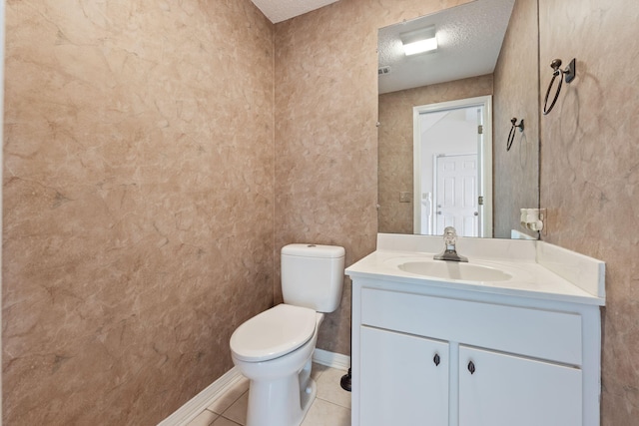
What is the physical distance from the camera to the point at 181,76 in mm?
1247

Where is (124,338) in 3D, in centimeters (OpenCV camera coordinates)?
(-78, 50, 103)

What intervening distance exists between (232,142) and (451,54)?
4.40ft

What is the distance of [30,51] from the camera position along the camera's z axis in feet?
2.57

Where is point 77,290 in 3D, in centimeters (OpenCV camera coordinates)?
(-84, 27, 90)

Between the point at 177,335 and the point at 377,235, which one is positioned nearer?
the point at 177,335

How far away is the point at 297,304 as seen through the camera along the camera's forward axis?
1.60 metres

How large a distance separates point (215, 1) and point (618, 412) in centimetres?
228

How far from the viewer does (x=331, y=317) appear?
175 cm

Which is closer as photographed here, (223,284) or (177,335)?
(177,335)

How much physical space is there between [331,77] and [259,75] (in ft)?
1.64

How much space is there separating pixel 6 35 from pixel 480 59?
74.2 inches

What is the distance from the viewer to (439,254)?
1.36 metres

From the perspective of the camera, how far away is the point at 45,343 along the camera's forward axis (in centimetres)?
82

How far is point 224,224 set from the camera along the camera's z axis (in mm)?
1492

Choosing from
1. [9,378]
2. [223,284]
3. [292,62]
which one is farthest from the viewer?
[292,62]

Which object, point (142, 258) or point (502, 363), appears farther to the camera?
point (142, 258)

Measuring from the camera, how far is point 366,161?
63.5 inches

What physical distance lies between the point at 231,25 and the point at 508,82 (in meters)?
1.56

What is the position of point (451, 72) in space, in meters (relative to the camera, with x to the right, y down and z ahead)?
(0.73, -0.78, 1.42)

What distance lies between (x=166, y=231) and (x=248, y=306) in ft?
2.46

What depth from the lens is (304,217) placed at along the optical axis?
1.80 meters

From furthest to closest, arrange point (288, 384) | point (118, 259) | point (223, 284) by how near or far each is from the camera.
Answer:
1. point (223, 284)
2. point (288, 384)
3. point (118, 259)
